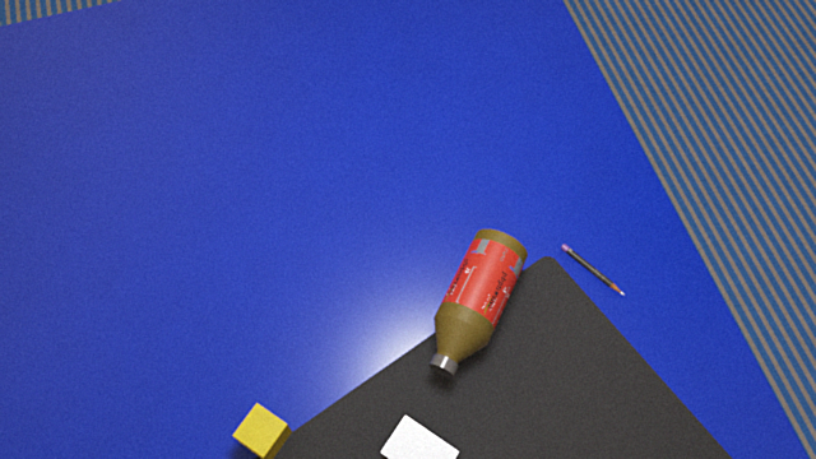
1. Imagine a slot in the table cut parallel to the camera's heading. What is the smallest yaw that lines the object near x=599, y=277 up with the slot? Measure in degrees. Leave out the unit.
48
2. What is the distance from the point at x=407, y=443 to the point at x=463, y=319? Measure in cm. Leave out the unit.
14
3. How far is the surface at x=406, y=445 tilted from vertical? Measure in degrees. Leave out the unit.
90
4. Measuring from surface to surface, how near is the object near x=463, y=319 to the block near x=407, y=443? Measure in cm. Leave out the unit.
6
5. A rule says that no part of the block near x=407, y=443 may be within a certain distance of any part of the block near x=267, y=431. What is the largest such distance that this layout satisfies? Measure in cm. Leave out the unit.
10
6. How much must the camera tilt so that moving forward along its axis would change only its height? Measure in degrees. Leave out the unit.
27
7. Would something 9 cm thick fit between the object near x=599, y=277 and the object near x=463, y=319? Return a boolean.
False
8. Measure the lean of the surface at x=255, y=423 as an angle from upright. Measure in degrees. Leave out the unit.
90
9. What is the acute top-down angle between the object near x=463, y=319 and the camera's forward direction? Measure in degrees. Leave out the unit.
25
